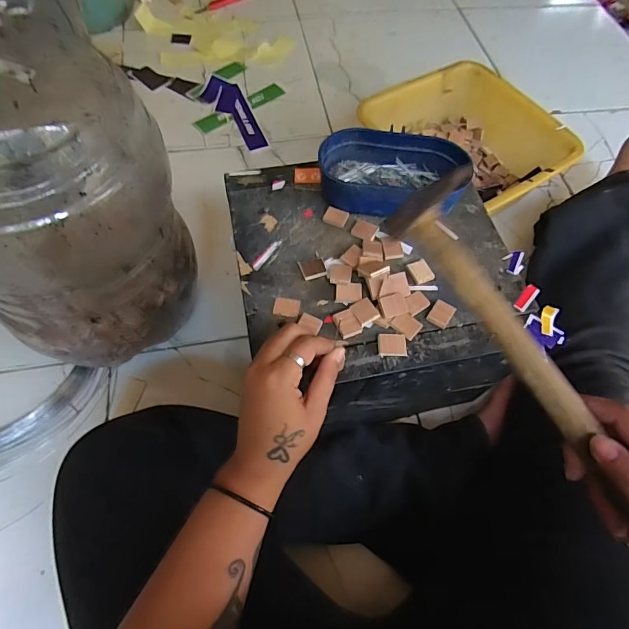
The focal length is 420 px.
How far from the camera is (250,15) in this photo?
0.988 meters

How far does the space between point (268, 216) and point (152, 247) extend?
12.6 cm

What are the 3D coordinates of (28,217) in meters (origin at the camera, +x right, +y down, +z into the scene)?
(-0.220, -0.074, 0.322)

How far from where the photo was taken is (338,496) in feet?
1.433

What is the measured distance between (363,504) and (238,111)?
748 mm

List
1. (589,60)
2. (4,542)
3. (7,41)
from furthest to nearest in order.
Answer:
(589,60), (4,542), (7,41)

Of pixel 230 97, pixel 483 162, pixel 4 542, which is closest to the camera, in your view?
pixel 4 542

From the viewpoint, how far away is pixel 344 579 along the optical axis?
0.471 m

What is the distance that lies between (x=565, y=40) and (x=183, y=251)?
103.6 centimetres

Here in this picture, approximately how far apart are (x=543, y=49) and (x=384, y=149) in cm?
83.4

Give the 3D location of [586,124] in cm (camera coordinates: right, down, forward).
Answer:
(55.1, -38.5, 85.2)

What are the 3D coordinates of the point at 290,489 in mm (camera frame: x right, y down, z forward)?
(-23, 174, 419)

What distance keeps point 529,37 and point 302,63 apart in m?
0.560

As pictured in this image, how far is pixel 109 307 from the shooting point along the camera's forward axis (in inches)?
17.70

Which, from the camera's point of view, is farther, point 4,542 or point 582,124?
point 582,124

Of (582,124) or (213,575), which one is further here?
(582,124)

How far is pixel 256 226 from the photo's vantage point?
1.463 feet

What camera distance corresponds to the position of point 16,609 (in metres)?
0.449

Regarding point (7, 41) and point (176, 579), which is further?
point (7, 41)

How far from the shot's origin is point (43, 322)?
44.3 cm

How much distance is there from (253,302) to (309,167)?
188 millimetres

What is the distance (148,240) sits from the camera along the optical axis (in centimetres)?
42.4

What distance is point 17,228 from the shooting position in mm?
323
